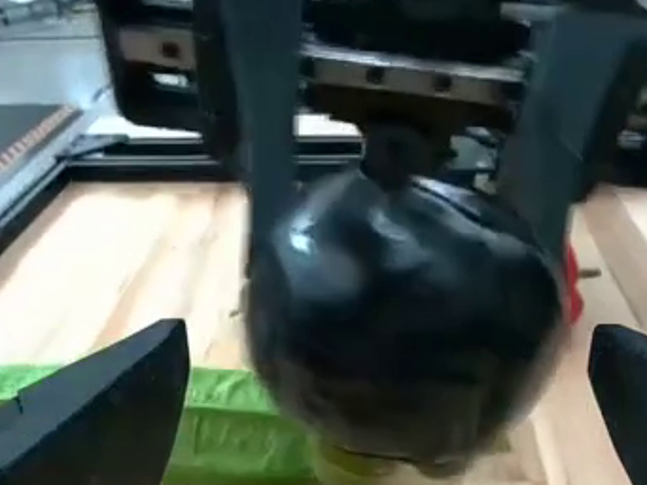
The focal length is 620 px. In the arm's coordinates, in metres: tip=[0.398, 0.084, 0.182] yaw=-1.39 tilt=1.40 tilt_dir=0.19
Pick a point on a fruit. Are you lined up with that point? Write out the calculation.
Fruit: pixel (400, 326)
Spot straight below the gripper: (404, 352)
Offset right in the image ≈ -0.002 m
Offset up in the image ≈ -0.004 m
Image right, in the arm's axes = (cos(yaw), sin(yaw)) = (cos(-1.39), sin(-1.39)) = (0.180, -0.984)
Image up, in the arm's axes = (-sin(yaw), cos(yaw)) = (0.984, 0.180)
Move = offset right * image right + offset up * image up = -0.002 * (0.180, -0.984) + (-0.004) * (0.984, 0.180) = (-0.004, 0.001) m
New position = tip + move = (0.398, 0.084) + (-0.004, 0.001) = (0.394, 0.085) m
Length of the move = sqrt((-0.004)^2 + 0.001^2) = 0.004 m
Lined up (within 0.02 m)? 0.004 < 0.02, so yes
